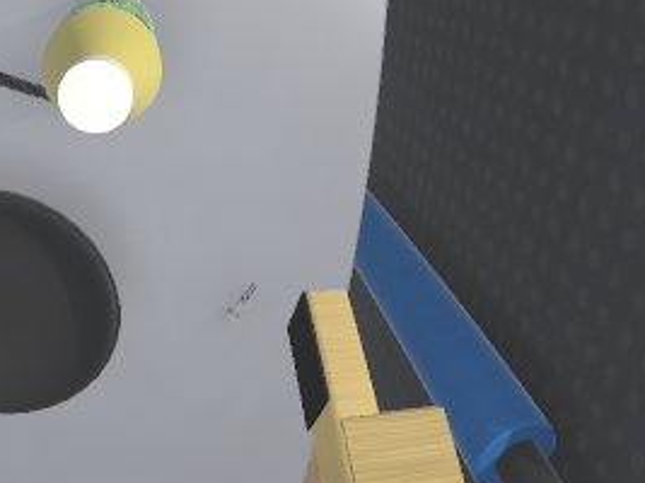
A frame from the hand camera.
[request] Using depth, how far is the bottle at [100, 78] from the bolt at [15, 83]? Measure in metres.
[reply] 0.177 meters
[request] Say the depth of the bolt at [15, 83]. Measure in metres.
[reply] 0.388 meters
[request] Work out how far the bottle at [100, 78] is from the camera's viewpoint. Measure in metres.
[reply] 0.250 meters
